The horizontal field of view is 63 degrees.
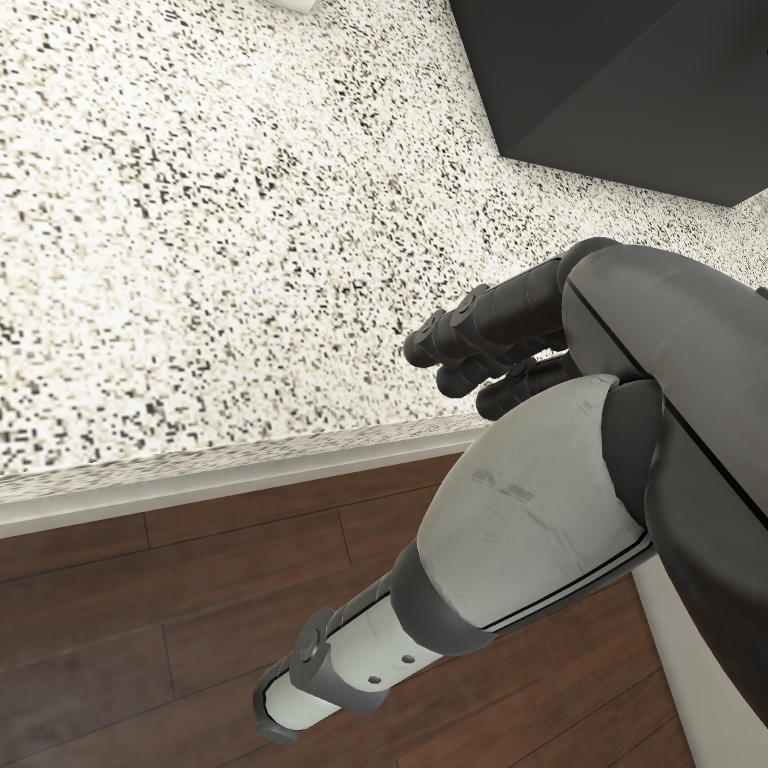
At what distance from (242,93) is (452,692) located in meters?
1.351

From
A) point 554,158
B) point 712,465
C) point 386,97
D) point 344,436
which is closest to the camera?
point 712,465

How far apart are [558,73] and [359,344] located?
0.287 meters

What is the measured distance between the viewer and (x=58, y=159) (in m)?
0.317

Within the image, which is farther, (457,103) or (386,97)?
(457,103)

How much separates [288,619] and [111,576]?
1.144 ft

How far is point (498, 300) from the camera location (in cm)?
13.6

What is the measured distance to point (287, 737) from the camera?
0.117 m

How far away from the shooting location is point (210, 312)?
1.108 ft

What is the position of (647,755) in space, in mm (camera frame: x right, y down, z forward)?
(703, 991, 1679)

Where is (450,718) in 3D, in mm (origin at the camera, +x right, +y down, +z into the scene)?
(146, 733, 1379)

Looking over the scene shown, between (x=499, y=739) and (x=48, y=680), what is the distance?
96.8 cm

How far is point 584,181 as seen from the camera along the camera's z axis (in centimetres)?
61.8

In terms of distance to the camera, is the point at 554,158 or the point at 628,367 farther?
the point at 554,158

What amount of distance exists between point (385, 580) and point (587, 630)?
5.937 ft

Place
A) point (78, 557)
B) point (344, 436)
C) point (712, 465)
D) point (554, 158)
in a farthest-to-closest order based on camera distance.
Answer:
point (78, 557) → point (554, 158) → point (344, 436) → point (712, 465)

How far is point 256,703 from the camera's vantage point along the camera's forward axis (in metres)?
0.120

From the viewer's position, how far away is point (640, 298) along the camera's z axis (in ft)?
0.284

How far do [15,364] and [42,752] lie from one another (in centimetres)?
96.3

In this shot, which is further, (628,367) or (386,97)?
(386,97)

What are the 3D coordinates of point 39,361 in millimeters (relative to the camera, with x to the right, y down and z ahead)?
(-154, -10, 281)

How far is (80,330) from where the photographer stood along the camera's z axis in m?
0.296

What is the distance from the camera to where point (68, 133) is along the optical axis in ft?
1.066
